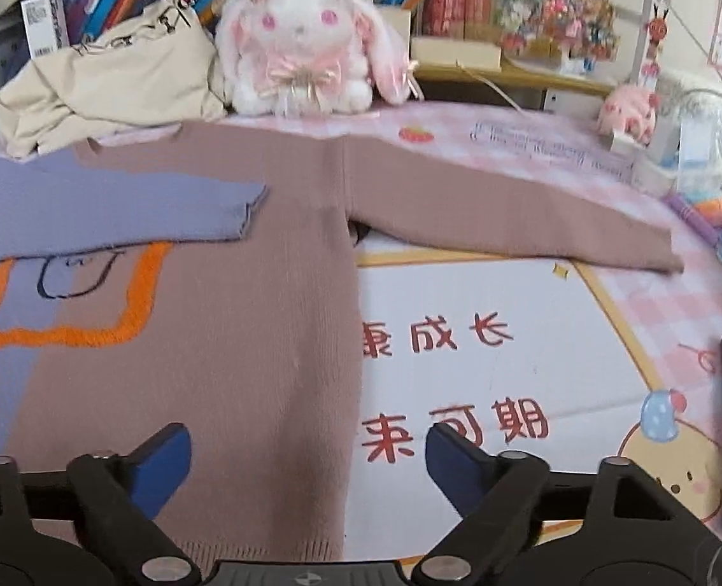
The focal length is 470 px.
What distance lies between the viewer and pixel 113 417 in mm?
204

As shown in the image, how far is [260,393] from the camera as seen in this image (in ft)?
0.73

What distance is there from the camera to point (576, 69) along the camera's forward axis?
596 mm

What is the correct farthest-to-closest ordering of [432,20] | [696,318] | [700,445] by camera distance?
[432,20], [696,318], [700,445]

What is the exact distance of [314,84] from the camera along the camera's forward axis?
0.47 meters

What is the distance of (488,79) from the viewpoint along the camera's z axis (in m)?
0.56

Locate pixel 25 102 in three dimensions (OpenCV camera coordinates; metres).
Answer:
(-0.405, -0.247, 0.447)

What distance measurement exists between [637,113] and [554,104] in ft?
1.24

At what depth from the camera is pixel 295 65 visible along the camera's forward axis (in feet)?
1.51

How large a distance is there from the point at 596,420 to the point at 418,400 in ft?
0.33

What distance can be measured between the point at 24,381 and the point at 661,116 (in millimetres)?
603

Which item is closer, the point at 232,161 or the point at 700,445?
the point at 700,445

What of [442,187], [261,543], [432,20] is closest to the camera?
[261,543]

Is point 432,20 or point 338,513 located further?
point 432,20

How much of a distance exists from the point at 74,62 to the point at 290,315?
1.553 feet

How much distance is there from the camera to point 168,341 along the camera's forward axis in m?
0.24

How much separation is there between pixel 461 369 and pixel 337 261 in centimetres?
10.3

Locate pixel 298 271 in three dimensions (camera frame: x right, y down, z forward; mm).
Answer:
(-38, -13, 291)

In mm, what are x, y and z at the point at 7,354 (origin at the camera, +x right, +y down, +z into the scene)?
(-207, 34, 223)

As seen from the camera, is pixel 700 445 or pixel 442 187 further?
pixel 442 187

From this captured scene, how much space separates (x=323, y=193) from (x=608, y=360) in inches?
9.22

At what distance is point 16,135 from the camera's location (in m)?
0.43

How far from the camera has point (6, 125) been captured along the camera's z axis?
439 mm
